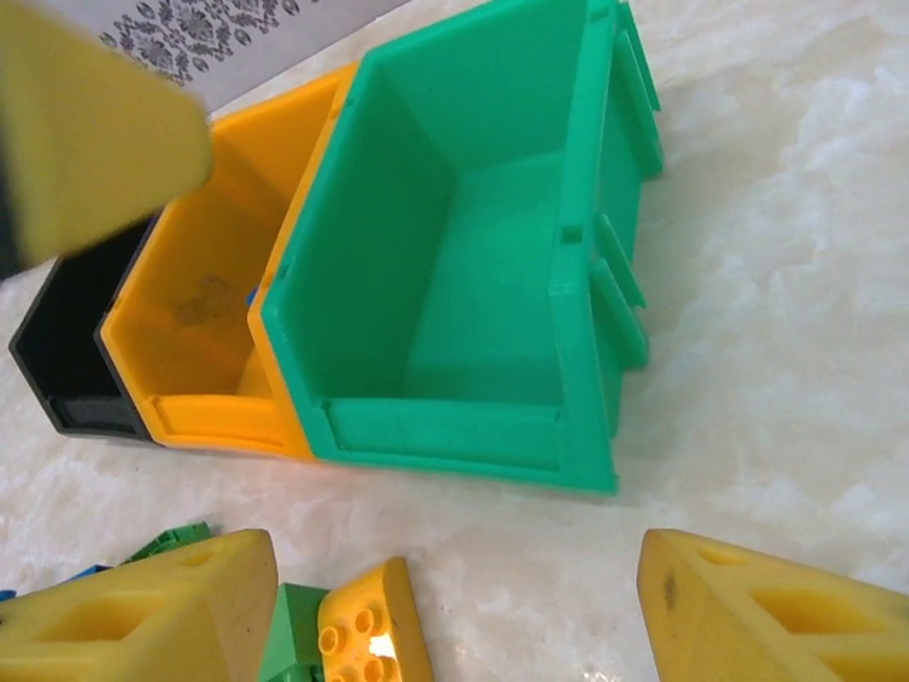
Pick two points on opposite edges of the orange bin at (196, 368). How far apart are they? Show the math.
Physical span ≈ 18.0 cm
Opposite edges: (200, 446), (239, 113)
Apparent span = √((239 − 200)² + (446 − 113)²) = 335 px
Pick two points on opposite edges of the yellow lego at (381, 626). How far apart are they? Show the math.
Physical span ≈ 3.6 cm
Opposite edges: (319, 642), (418, 617)
Apparent span = √((418 − 319)² + (642 − 617)²) = 102 px
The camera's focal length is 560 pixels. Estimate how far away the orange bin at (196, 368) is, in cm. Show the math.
Distance from the camera = focal length × physical span ÷ apparent span = 560 × 18.0 ÷ 335 = 30.1 cm
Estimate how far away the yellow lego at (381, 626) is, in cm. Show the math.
Distance from the camera = focal length × physical span ÷ apparent span = 560 × 3.6 ÷ 102 = 19.8 cm
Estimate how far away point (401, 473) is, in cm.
24.1
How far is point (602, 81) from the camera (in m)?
0.170
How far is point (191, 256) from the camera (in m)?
0.302
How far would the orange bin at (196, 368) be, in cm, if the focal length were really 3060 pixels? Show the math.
Distance from the camera = focal length × physical span ÷ apparent span = 3060 × 18.0 ÷ 335 = 164.4 cm
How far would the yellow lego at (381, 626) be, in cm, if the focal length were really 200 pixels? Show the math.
Distance from the camera = focal length × physical span ÷ apparent span = 200 × 3.6 ÷ 102 = 7.1 cm
